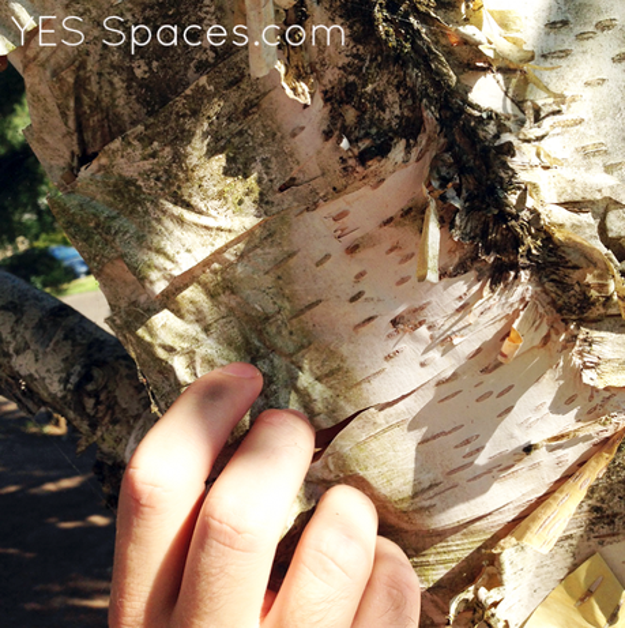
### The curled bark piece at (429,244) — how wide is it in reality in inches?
0.2 inches

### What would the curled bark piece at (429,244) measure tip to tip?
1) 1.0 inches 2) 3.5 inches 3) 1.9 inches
1)

